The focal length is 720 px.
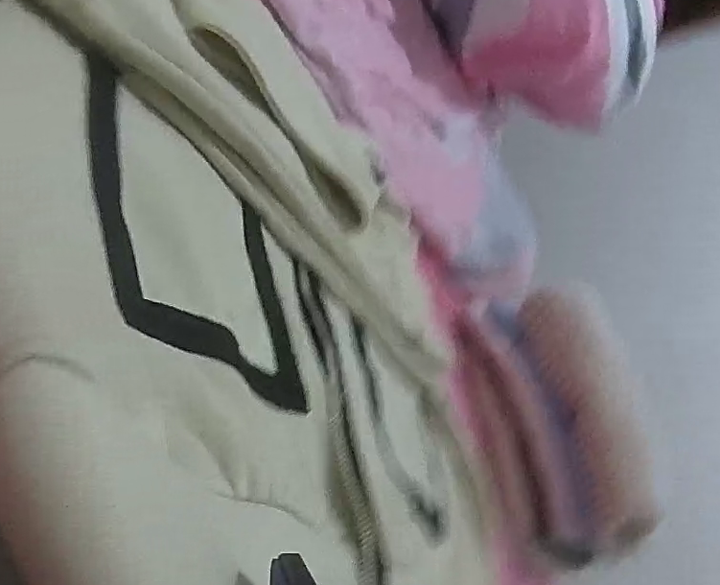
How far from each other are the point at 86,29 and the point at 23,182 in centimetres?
9.2

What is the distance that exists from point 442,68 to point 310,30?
0.287 metres

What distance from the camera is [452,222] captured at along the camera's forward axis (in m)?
0.820

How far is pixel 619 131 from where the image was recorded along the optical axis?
2.117m

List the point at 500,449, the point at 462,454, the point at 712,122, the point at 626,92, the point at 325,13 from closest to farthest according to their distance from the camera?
the point at 462,454 → the point at 325,13 → the point at 500,449 → the point at 626,92 → the point at 712,122

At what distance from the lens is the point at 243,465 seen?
21.3 centimetres

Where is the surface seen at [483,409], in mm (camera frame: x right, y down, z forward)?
(141, 127, 795)

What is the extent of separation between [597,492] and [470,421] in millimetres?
158

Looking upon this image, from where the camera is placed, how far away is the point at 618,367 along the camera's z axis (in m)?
0.741

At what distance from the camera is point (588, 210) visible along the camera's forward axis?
2030 mm

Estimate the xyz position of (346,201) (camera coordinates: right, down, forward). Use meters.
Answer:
(-0.008, -0.060, 0.478)

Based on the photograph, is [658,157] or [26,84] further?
[658,157]

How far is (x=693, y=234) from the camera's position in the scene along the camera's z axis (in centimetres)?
185.6

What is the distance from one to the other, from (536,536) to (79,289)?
0.643m

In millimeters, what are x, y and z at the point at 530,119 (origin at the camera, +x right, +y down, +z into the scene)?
(575, -576, 2294)

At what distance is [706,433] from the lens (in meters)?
1.598

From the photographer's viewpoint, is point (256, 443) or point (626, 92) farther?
point (626, 92)

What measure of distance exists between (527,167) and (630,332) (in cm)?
64.7

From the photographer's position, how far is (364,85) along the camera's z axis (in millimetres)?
657

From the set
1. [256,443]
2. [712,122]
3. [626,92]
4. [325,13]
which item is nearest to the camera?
[256,443]

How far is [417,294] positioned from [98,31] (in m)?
0.348

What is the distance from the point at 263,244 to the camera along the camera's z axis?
1.081 ft

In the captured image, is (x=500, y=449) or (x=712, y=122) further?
(x=712, y=122)
